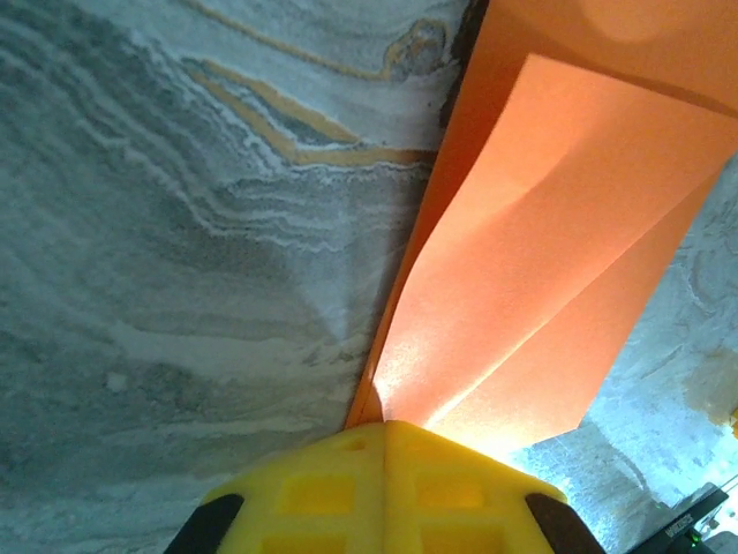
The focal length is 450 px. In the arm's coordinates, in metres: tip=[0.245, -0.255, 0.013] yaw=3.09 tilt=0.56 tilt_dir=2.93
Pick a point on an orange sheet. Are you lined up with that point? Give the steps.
Orange sheet: at (555, 218)
Spot straight below the gripper: (377, 443)
Gap right in the picture ≈ 0.037 m
Gap up in the picture ≈ 0.044 m
Picture right, in the arm's axes = (cos(yaw), sin(yaw)) = (cos(3.09), sin(3.09)) = (-0.999, 0.052)
Picture up, in the arm's axes = (-sin(yaw), cos(yaw)) = (-0.052, -0.999)
Move = gap right · picture right + gap up · picture up = 0.037 · (-0.999, 0.052) + 0.044 · (-0.052, -0.999) = (-0.039, -0.042) m
Target = tip + move = (0.245, -0.255) + (-0.039, -0.042) = (0.206, -0.297) m
Distance to move = √((-0.039)² + (-0.042)²) = 0.057 m
Lined up (within 0.02 m)? 0.057 ≥ 0.02, so no
